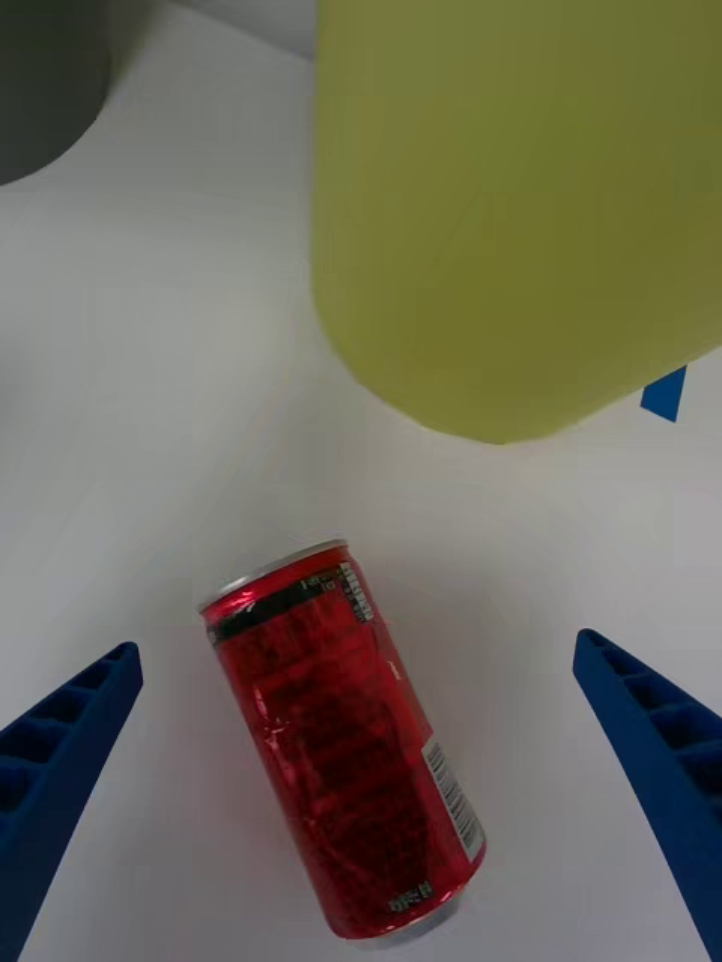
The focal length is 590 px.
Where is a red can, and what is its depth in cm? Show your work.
Position in the image: (384, 833)
Endpoints: (275, 564), (427, 929)
Apparent span = sqrt((427 - 275)**2 + (929 - 564)**2) = 395 px
Real span ~ 10.2 cm
Distance = focal length * real span / apparent span = 590 * 10.2 / 395 = 15.2 cm
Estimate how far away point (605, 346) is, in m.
0.165
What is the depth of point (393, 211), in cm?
15.4
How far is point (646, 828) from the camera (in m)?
0.217
